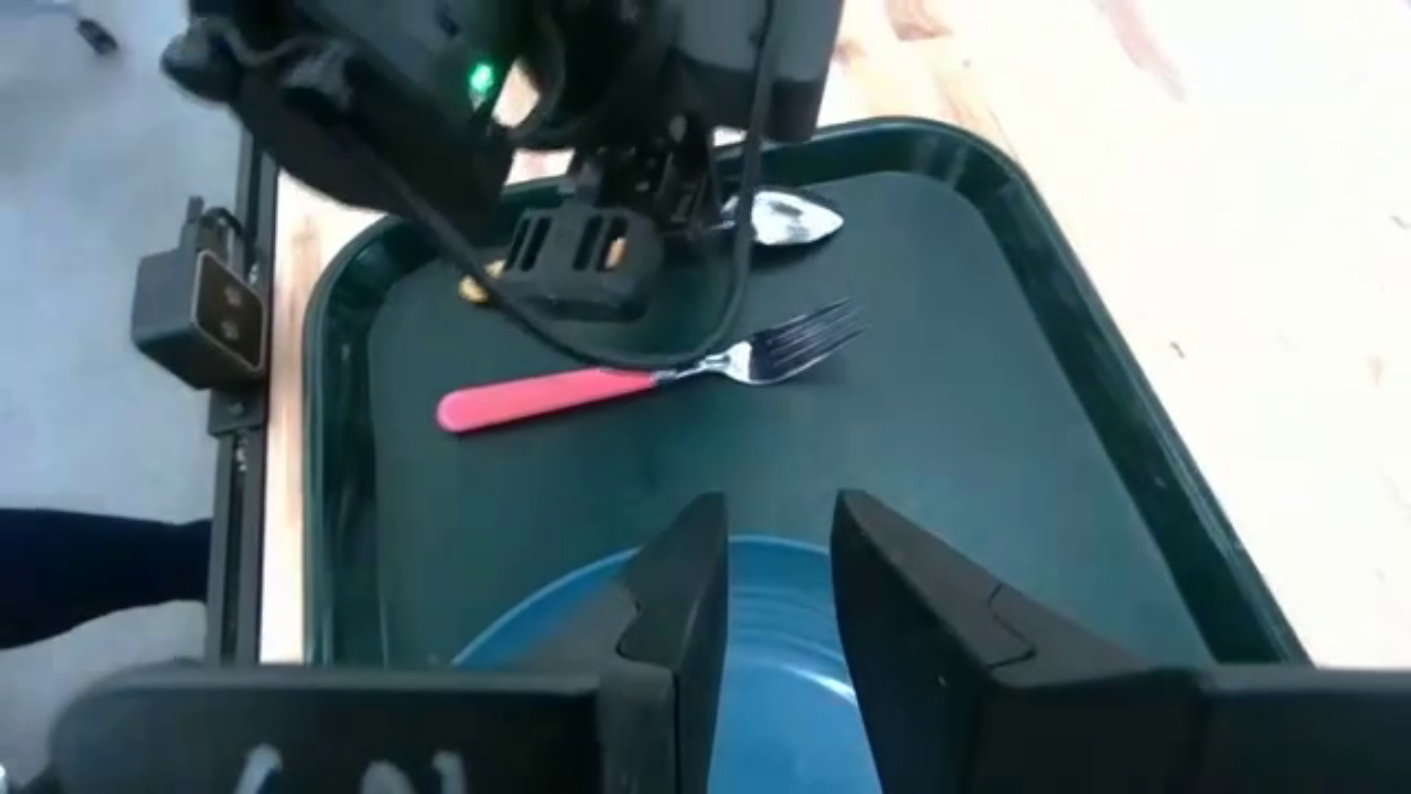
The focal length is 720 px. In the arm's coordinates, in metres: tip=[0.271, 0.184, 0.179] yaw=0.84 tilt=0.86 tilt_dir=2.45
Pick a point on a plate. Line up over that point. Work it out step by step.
Plate: pixel (750, 607)
Going straight down, the gripper lands at: (759, 680)
Gap right in the picture: about -0.002 m
Gap up in the picture: about 0.025 m
Picture right, in the arm's axes = (cos(yaw), sin(yaw)) = (cos(0.84), sin(0.84)) = (0.667, 0.745)
Picture up, in the arm's axes = (-sin(yaw), cos(yaw)) = (-0.745, 0.667)
Move = gap right * picture right + gap up * picture up = -0.002 * (0.667, 0.745) + 0.025 * (-0.745, 0.667) = (-0.020, 0.015) m
Goal = tip + move = (0.271, 0.184) + (-0.020, 0.015) = (0.251, 0.199) m
Distance to move = sqrt((-0.020)^2 + 0.015^2) = 0.025 m
Lined up before moving (within 0.02 m)? 0.025 >= 0.02, so no
